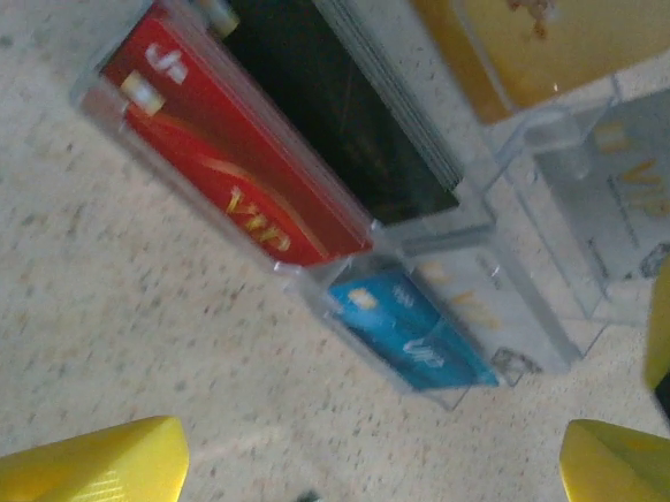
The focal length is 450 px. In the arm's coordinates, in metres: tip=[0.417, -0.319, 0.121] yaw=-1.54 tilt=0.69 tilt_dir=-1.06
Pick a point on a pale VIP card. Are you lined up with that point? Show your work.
Pale VIP card: pixel (656, 192)
Spot straight below the gripper: (215, 325)
Offset right in the image ~ 0.123 m
Offset up in the image ~ 0.052 m
Image right, in the arm's axes = (cos(yaw), sin(yaw)) = (cos(-1.54), sin(-1.54)) = (0.031, -1.000)
Image up, in the arm's axes = (-sin(yaw), cos(yaw)) = (1.000, 0.031)
Move = offset right * image right + offset up * image up = 0.123 * (0.031, -1.000) + 0.052 * (1.000, 0.031) = (0.056, -0.121) m
Target = tip + move = (0.417, -0.319) + (0.056, -0.121) = (0.473, -0.440) m
Distance to move = sqrt(0.056**2 + (-0.121)**2) = 0.133 m
Lined up (within 0.02 m)? 0.133 >= 0.02, so no
